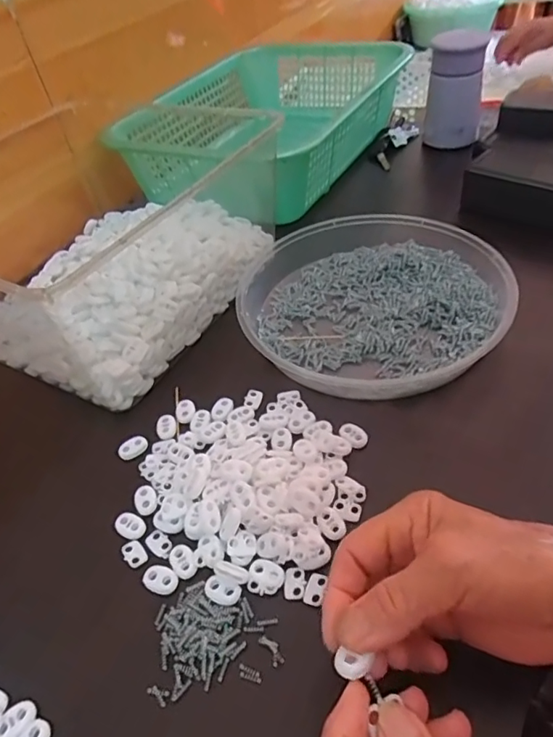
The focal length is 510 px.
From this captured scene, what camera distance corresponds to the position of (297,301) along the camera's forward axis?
1.639 ft

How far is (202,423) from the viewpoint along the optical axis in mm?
405

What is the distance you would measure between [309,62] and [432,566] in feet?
2.721

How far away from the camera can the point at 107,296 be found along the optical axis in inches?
18.30

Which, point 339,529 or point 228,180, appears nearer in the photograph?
point 339,529

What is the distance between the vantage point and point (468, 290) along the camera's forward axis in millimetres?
459

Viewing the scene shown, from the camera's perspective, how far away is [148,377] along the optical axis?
44.4 centimetres

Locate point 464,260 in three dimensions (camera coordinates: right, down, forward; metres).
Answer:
(0.178, -0.103, 0.488)

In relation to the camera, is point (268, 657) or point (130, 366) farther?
point (130, 366)

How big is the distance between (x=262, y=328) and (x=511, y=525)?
0.947 feet

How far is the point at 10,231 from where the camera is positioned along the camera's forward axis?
0.637 metres

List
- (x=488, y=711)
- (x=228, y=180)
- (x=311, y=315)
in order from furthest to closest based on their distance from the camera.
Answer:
1. (x=228, y=180)
2. (x=311, y=315)
3. (x=488, y=711)

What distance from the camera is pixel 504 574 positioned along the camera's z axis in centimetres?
20.8

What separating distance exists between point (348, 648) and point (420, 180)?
0.668m

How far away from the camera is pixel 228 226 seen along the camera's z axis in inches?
21.34

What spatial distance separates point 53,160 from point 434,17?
1.200 metres

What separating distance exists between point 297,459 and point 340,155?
0.440m

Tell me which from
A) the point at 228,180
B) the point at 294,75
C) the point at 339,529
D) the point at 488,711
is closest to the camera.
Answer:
the point at 488,711

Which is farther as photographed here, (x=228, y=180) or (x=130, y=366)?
(x=228, y=180)

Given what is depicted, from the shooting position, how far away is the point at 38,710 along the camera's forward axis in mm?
279

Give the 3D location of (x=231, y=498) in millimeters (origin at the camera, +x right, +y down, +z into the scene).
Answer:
(-30, 87, 343)

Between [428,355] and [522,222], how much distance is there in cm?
22.0

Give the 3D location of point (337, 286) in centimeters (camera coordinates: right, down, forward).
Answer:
(6.1, -8.2, 51.0)
